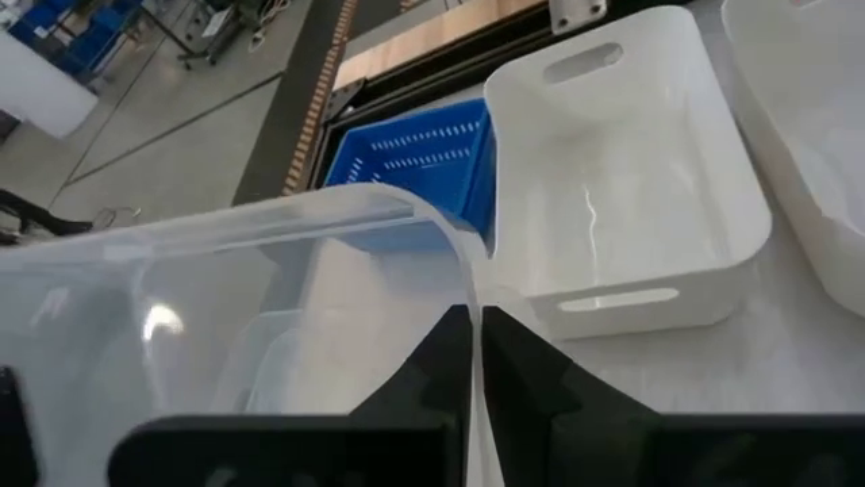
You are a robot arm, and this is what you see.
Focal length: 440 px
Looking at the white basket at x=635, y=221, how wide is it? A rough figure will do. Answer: My estimate is 143 millimeters.
